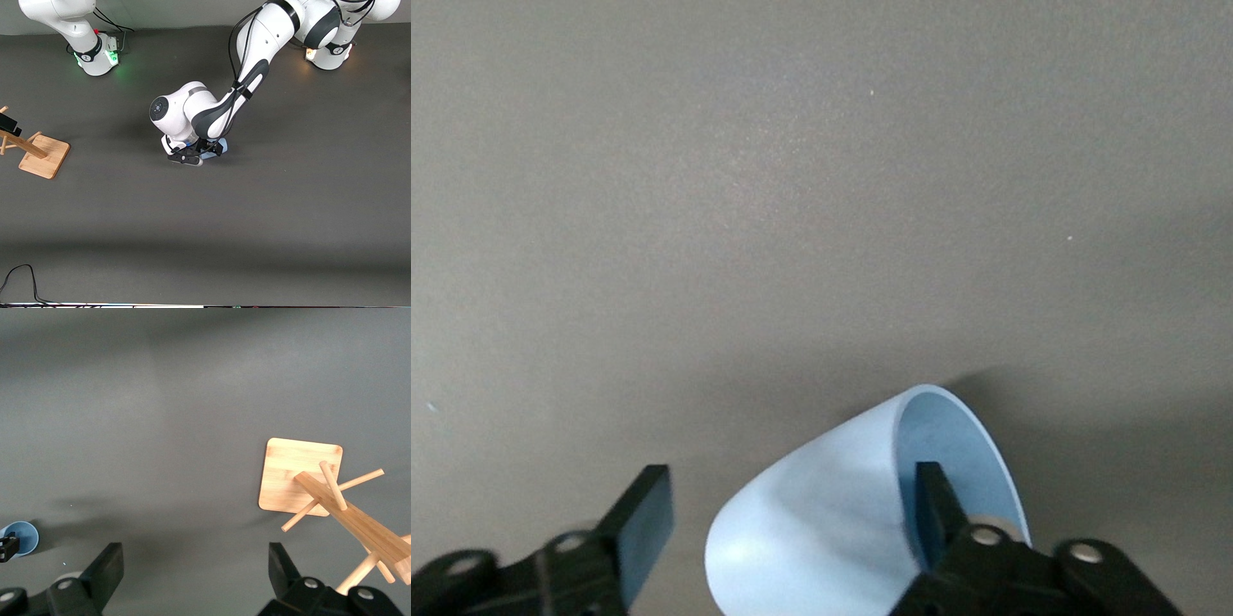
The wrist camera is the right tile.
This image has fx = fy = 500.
Is the cup located at (x=834, y=512) left or right of the gripper, and by how much in mm?
Right 13mm
